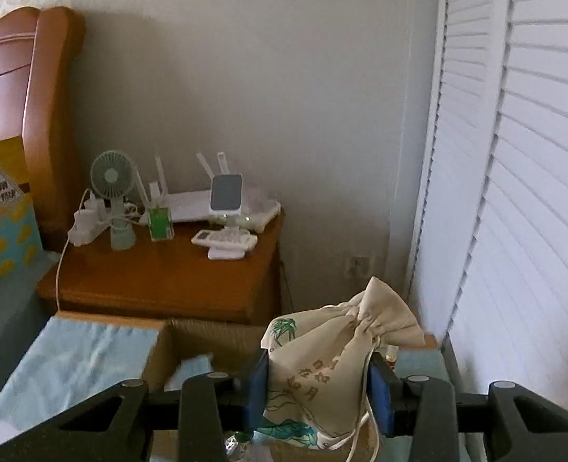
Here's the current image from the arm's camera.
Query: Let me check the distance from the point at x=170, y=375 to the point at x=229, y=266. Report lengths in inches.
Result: about 14.4 inches
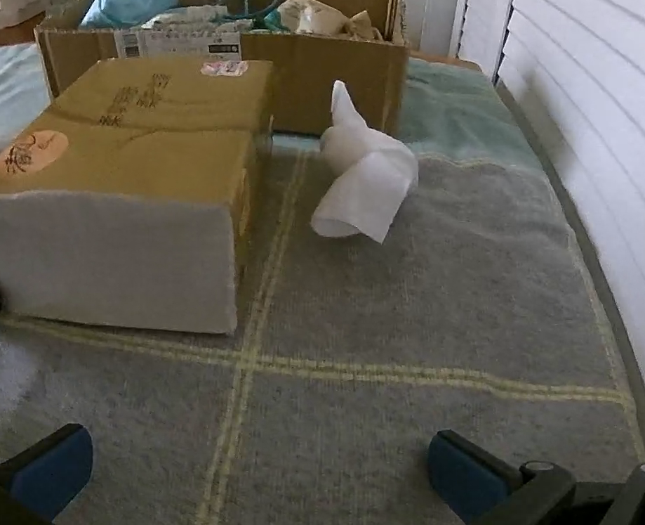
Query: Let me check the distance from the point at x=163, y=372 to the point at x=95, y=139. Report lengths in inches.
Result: about 3.4 inches
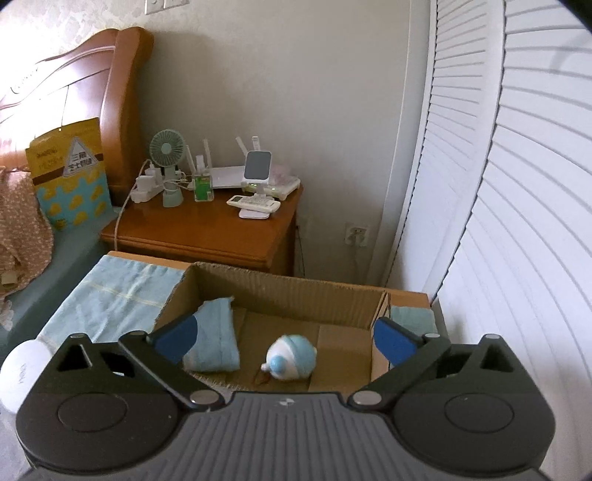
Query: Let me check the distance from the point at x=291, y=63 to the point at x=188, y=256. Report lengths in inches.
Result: about 23.8 inches
